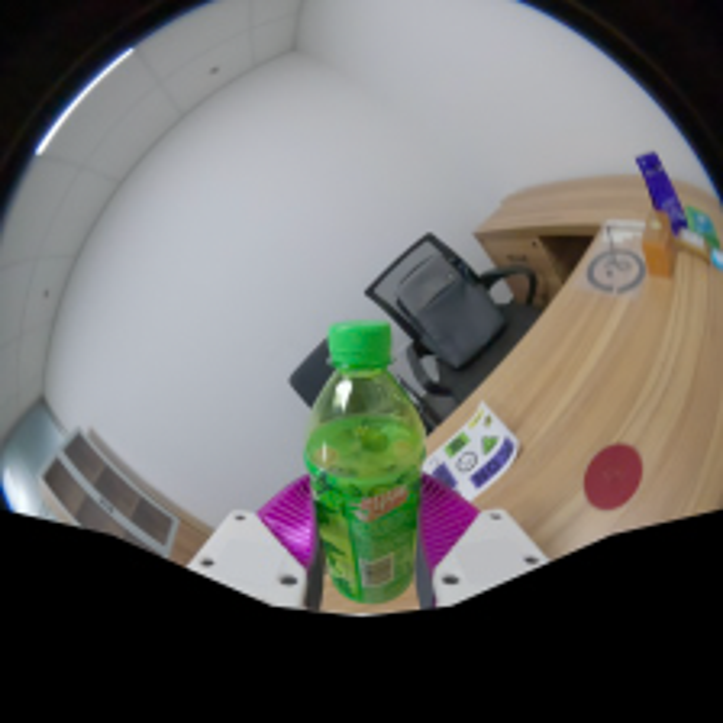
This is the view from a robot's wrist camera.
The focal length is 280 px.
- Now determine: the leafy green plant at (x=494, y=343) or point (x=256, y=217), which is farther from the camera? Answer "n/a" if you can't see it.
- n/a
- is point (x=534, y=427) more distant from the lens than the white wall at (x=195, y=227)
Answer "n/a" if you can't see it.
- nope
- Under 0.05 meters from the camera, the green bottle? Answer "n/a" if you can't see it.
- nope
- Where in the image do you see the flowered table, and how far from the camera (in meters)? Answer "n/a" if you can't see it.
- n/a
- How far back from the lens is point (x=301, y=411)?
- 1.65 meters
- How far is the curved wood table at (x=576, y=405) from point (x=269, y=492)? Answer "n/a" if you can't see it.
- 1.99 meters
